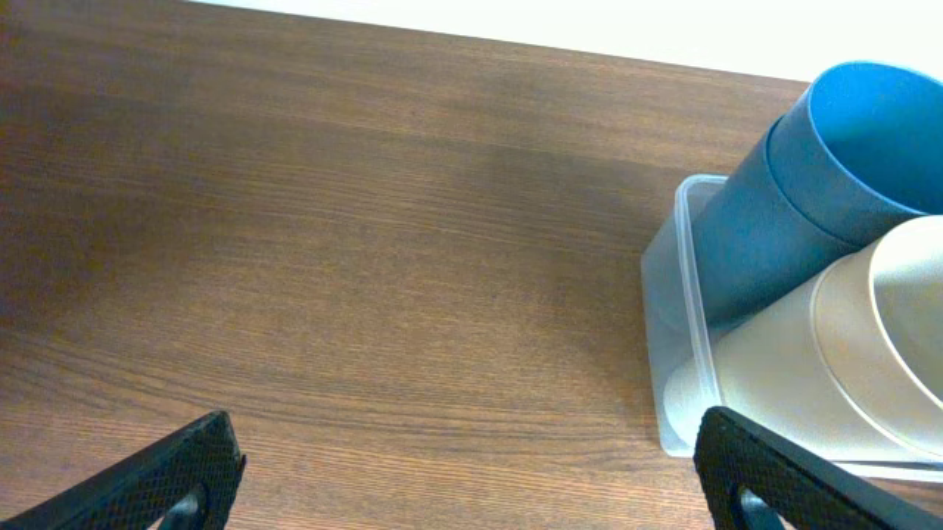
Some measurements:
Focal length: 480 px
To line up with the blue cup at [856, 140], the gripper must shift right.
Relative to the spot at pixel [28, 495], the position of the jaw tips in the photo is higher.
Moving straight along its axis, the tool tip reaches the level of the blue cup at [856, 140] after 190 millimetres.
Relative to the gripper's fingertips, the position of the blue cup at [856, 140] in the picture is higher.
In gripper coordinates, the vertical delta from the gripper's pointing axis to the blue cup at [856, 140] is 21 millimetres up.
